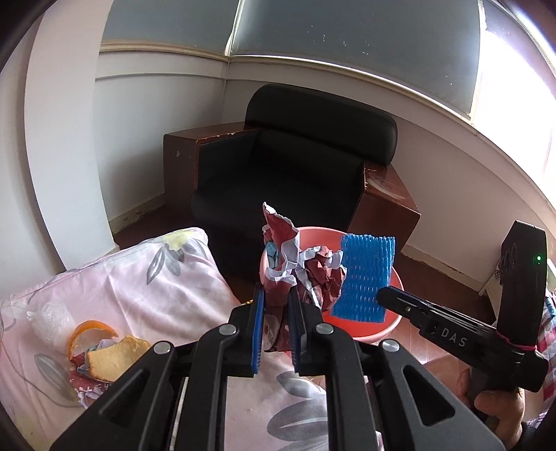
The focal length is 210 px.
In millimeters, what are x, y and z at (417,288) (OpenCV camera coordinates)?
(839, 314, 1055)

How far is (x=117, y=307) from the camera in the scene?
20.8 centimetres

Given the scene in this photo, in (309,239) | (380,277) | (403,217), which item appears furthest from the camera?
(403,217)

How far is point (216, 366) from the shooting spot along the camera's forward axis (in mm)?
59

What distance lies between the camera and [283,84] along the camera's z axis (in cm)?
104.9

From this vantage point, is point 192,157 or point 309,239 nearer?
point 309,239

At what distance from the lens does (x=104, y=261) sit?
0.236m

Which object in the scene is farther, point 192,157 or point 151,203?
point 151,203

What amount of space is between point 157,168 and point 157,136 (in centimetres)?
19.5

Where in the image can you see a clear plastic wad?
(49, 317)

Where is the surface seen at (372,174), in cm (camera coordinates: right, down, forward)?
(33.9, -21.6, 68.5)

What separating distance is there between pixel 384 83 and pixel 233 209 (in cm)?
101.3

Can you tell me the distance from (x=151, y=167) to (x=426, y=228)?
68.33 inches

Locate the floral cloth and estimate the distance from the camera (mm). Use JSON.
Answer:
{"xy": [146, 278], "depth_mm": 256}

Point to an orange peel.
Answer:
(91, 333)

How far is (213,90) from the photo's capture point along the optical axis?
3.793 ft

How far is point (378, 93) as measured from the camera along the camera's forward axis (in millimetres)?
868

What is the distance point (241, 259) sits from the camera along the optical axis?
771mm

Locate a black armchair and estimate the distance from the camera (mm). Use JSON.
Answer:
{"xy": [313, 156], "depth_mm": 962}

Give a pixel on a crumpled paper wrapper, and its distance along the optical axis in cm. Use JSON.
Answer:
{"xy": [299, 271], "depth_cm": 13.3}

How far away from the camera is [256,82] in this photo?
113.7cm

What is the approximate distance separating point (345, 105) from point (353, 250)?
3.256 ft
